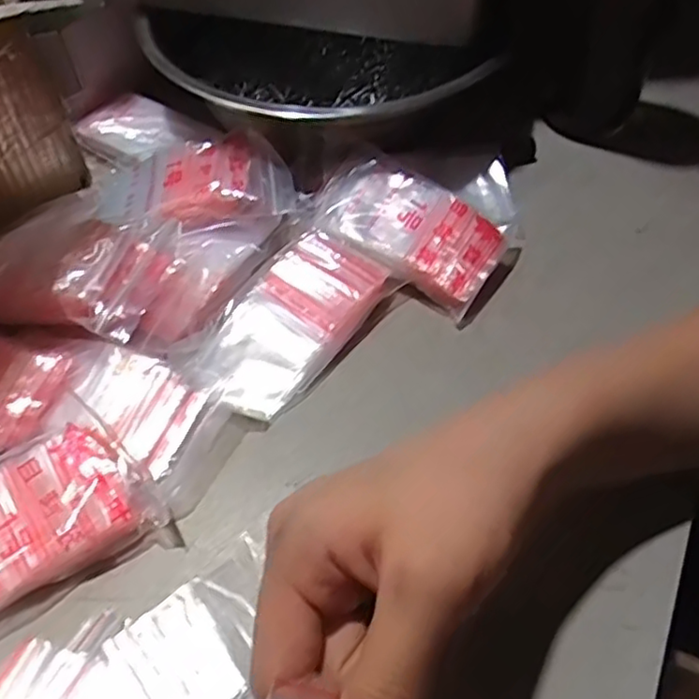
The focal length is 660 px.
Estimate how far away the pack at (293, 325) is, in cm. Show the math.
Opposite edges: (354, 249), (224, 402)
Physical size ~ 10.8 cm
Size in pixels = sqrt((354 - 224)**2 + (402 - 249)**2) = 201 px
Depth = focal length * physical size / size in pixels = 660 * 10.8 / 201 = 35.5 cm
